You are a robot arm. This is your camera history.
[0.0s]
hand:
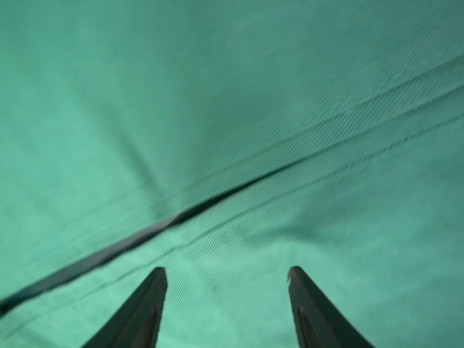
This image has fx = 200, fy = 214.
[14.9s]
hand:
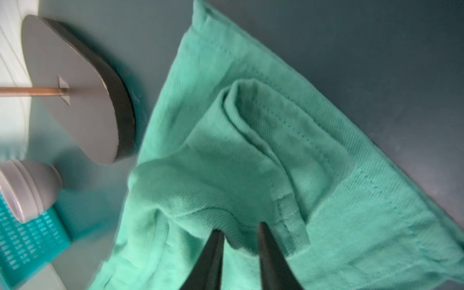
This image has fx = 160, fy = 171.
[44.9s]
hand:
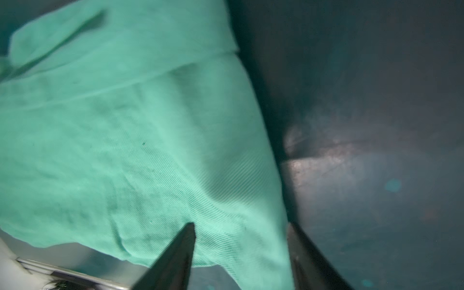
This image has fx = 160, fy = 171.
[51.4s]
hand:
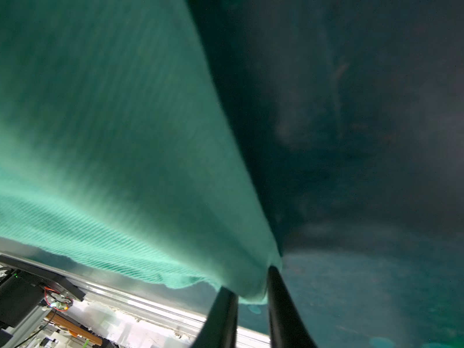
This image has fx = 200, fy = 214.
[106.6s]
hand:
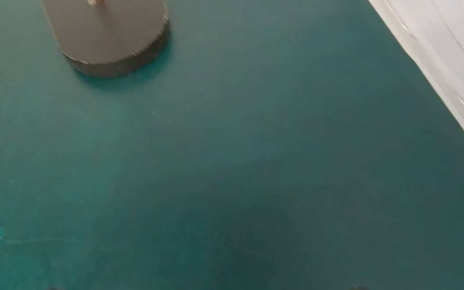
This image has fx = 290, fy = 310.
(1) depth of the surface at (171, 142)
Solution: The surface at (171, 142) sits about 0.26 metres away.
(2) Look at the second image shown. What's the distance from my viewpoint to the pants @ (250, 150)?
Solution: Somewhere near 0.11 metres.
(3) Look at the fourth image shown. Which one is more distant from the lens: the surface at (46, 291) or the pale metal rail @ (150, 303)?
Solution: The surface at (46, 291) is the farther one.
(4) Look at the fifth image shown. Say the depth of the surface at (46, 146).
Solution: I'd say 0.25 metres.
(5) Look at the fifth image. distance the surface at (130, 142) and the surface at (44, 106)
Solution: I'd say 0.10 metres.
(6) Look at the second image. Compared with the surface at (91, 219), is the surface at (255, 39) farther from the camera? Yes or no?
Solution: No
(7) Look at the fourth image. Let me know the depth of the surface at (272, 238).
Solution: Depth: 0.10 metres.
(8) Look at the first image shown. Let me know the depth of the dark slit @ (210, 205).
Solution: It's 0.12 metres away.
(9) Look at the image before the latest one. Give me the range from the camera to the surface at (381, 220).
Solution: I'd say 0.07 metres.
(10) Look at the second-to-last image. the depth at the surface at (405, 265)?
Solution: Estimated at 0.08 metres.
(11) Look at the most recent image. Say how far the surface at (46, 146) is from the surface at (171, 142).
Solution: About 0.11 metres.
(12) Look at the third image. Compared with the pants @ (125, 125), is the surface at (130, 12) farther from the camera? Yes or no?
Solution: No
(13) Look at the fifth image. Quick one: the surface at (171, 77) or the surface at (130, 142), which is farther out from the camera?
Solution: The surface at (171, 77), by depth.
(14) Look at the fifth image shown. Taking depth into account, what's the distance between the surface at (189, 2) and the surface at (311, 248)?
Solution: That's roughly 0.29 metres.
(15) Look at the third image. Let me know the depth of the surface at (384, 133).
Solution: It's 0.10 metres away.
